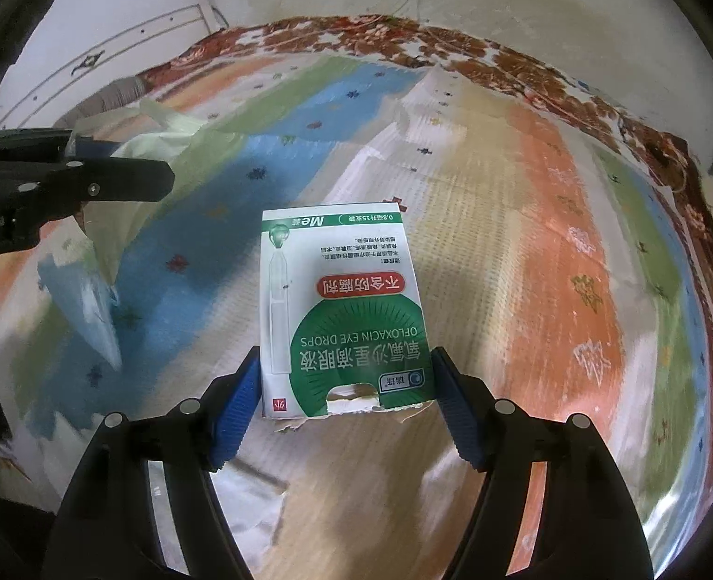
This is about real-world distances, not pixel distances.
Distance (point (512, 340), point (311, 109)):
36.4 centimetres
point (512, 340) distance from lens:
16.9 centimetres
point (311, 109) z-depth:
33.2 centimetres
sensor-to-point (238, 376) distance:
9.1 centimetres
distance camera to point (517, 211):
23.1 centimetres
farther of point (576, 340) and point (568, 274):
point (568, 274)
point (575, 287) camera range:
19.2 centimetres
